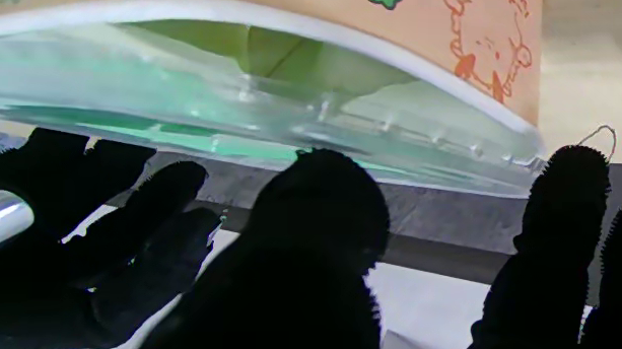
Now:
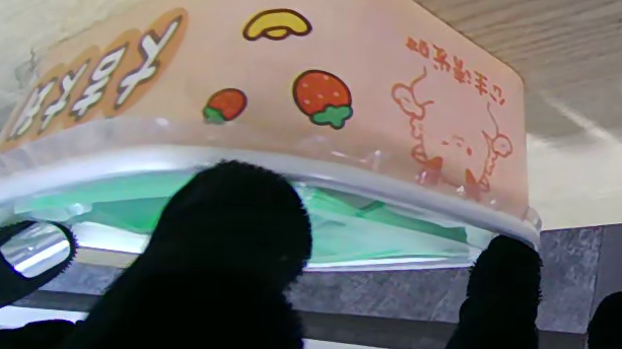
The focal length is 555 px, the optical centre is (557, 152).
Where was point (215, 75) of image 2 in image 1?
out of view
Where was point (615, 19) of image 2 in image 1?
out of view
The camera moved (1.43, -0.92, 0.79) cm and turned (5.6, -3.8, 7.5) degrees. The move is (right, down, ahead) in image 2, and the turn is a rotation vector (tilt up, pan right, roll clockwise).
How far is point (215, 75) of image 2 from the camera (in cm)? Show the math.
In image 1: out of view, so can't triangulate
Depth: about 10.2 cm
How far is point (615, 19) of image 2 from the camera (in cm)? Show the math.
In image 1: out of view, so can't triangulate
Depth: about 14.4 cm
